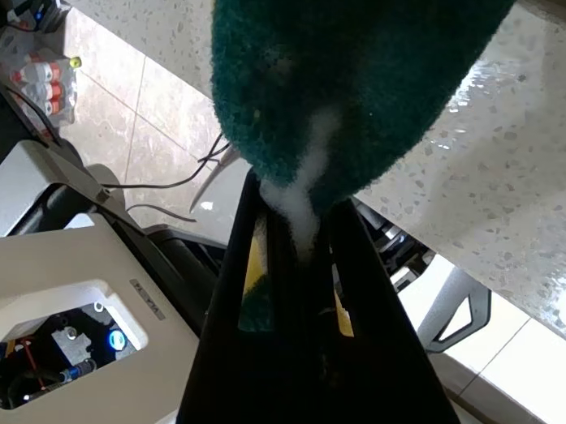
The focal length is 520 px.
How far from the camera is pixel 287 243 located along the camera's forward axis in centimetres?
10.3

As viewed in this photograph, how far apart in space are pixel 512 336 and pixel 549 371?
98 millimetres

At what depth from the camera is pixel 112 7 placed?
29.4 cm

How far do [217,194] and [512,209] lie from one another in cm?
101.7

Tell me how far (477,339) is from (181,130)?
970mm

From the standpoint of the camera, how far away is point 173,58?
0.28 metres

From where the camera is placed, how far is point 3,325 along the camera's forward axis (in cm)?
30.7

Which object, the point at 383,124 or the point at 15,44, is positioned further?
the point at 15,44

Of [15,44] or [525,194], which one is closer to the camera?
[525,194]

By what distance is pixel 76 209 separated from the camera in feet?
1.42

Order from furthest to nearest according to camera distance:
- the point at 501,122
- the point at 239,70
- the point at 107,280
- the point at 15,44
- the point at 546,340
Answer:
the point at 15,44 → the point at 546,340 → the point at 107,280 → the point at 501,122 → the point at 239,70

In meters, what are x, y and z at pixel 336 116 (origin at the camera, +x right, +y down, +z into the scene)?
(0.009, -0.017, 0.096)

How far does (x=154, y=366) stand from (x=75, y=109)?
1644mm

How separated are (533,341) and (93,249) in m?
1.06

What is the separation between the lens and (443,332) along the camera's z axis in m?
1.03

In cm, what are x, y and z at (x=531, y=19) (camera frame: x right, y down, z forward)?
(8.2, -6.4, 17.7)

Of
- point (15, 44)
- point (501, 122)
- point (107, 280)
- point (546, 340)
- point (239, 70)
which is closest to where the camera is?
point (239, 70)

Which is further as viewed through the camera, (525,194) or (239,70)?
(525,194)

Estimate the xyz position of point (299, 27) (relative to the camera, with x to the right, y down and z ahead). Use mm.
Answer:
(3, -32, 89)

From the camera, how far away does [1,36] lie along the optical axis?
1.75 meters

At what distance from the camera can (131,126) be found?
5.437 ft

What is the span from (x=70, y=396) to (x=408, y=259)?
0.89 meters

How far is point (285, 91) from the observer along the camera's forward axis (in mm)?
94
